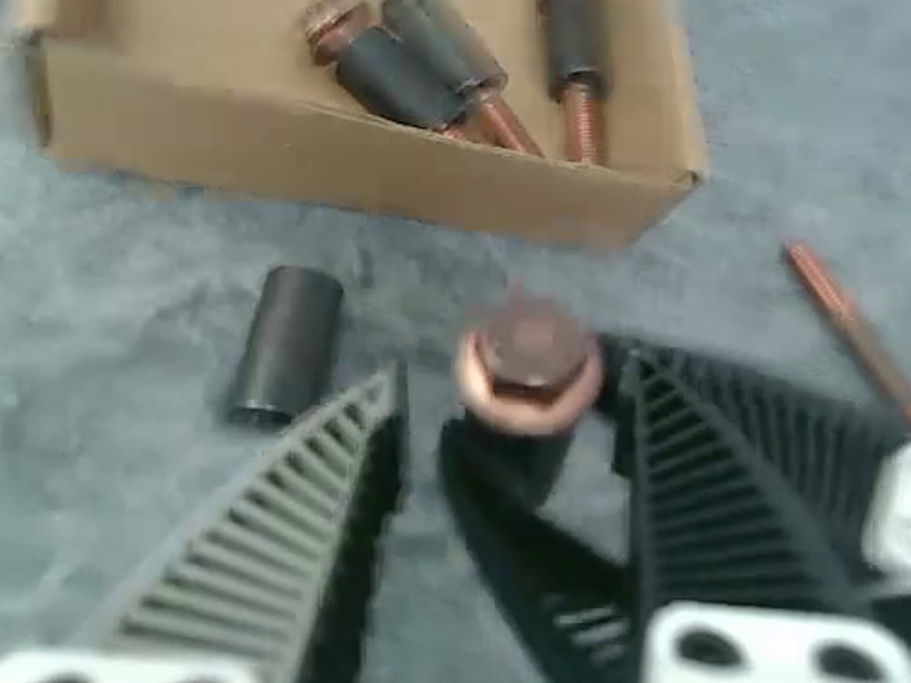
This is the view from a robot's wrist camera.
Query: How much length does the loose sleeve at (286, 346) have? In meters, please. A rough figure will do.
Result: 0.03 m end to end.
Query: The loose sleeve at (286, 346) — depth? In meters, please. A rough figure will do.
Result: Maybe 0.15 m.
